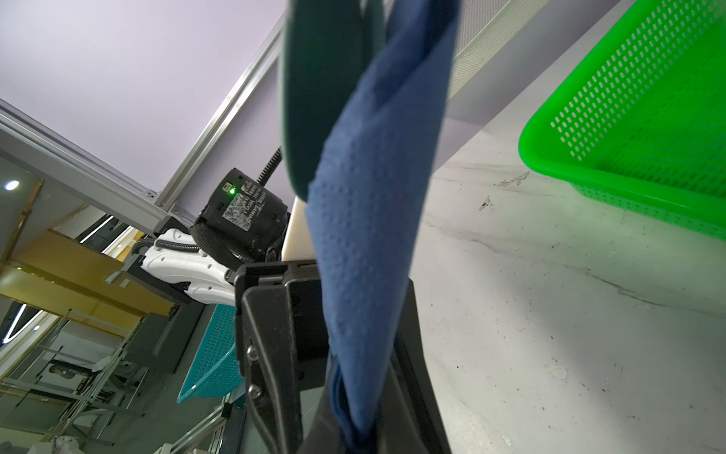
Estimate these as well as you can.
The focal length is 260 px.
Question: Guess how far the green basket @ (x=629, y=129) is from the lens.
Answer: 0.316 metres.

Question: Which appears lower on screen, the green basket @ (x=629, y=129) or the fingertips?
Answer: The fingertips.

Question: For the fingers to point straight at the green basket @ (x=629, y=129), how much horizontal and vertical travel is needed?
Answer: Right by 0.341 metres, then up by 0.039 metres.

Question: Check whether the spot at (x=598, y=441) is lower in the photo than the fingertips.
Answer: Yes.

